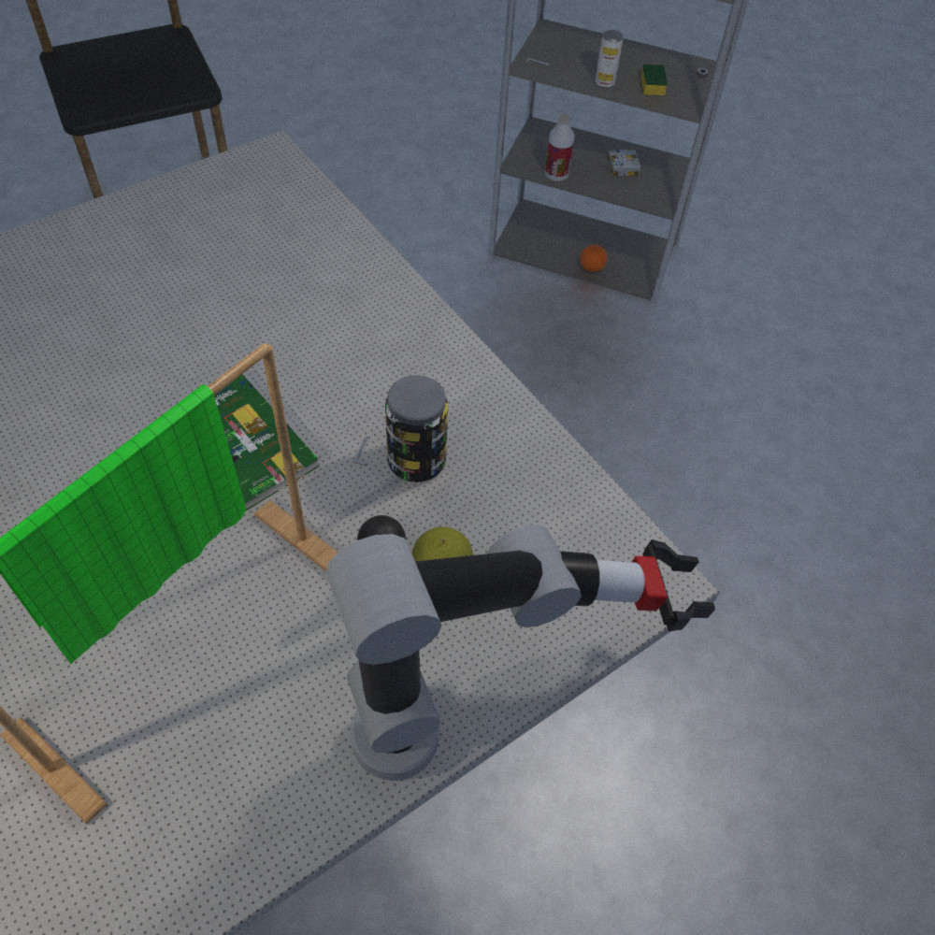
Depth order question: does the surface at (74, 174) come after the jar located at (416, 428) going away from the camera?
(a) No
(b) Yes
-> (b)
Estimate how far the jar located at (416, 428) lies from the surface at (865, 361) in the physical scene.
(a) 2.84 metres
(b) 1.99 metres
(c) 1.39 metres
-> (b)
Find the distance between the surface at (720, 445) and the surface at (286, 930).
(a) 1.61 metres
(b) 0.33 metres
(c) 0.73 metres
(d) 0.15 metres
-> (a)
Range to the surface at (865, 361)?
(a) 4.54 metres
(b) 2.82 metres
(c) 7.32 metres
(d) 1.75 metres
-> (b)
